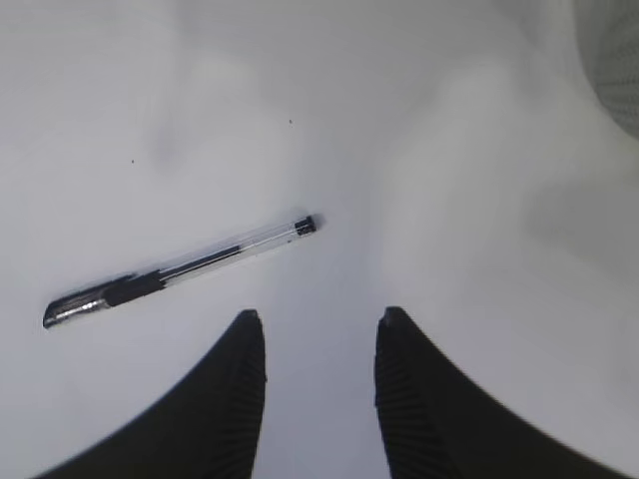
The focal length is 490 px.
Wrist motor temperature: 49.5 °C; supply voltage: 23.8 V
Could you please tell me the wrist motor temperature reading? 49.5 °C
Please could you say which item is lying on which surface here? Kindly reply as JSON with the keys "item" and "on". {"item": "pen", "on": "white surface"}
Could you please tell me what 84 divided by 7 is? 84 divided by 7 is 12.
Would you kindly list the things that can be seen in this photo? A capped pen, two dark gripper fingers, part of a grey object, a white surface
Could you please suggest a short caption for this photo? Black-and-clear pen on a white surface
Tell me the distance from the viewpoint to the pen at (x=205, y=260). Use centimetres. 24.6 centimeters
